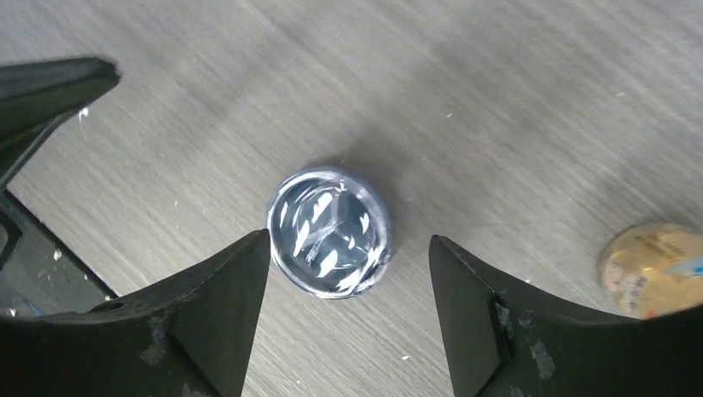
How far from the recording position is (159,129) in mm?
237

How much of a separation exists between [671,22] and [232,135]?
0.741ft

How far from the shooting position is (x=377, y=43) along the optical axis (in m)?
0.19

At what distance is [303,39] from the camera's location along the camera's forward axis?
20.3cm

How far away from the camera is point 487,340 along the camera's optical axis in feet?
0.28

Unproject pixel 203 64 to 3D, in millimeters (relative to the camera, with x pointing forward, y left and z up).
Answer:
(221, 89, 80)

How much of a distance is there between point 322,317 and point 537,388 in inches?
7.28

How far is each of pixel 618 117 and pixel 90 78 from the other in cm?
21.3

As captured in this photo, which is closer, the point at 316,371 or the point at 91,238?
the point at 316,371

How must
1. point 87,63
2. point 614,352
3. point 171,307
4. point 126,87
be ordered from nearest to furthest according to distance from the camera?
point 614,352, point 171,307, point 87,63, point 126,87

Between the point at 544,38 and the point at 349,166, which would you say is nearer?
the point at 544,38

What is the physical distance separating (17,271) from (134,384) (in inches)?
12.77

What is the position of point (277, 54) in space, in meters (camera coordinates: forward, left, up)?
(0.208, 0.042, 0.081)

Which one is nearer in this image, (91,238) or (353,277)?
(353,277)

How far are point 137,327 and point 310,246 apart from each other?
0.14 m

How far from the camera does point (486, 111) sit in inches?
7.35

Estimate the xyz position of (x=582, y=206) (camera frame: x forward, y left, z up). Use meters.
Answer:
(0.184, -0.117, -0.004)

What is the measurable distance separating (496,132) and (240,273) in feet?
0.47

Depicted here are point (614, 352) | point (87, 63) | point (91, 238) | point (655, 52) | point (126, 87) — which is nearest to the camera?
point (614, 352)

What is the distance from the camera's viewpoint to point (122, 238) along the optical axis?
263mm

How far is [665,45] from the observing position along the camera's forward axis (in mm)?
163

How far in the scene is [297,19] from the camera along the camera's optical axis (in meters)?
0.20

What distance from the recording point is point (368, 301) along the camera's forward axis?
22.4cm
